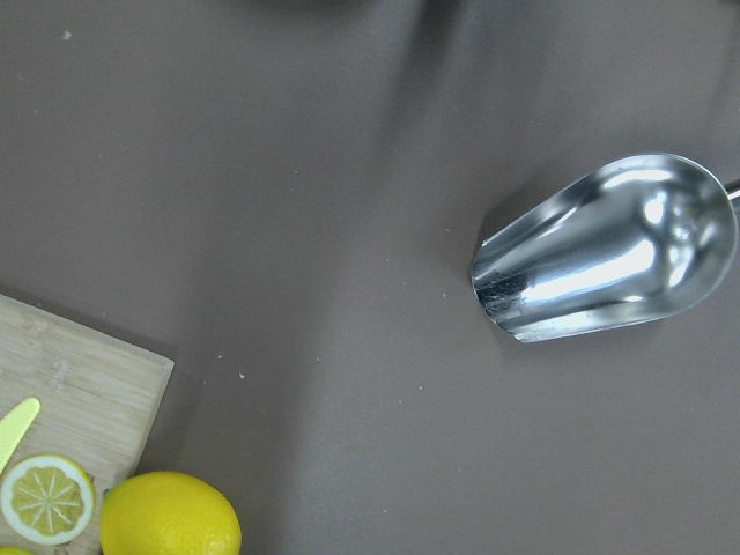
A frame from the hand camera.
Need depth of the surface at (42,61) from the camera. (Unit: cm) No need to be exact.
approximately 34 cm
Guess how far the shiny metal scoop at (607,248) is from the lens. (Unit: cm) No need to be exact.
approximately 32 cm
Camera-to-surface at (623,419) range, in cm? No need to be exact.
approximately 35 cm
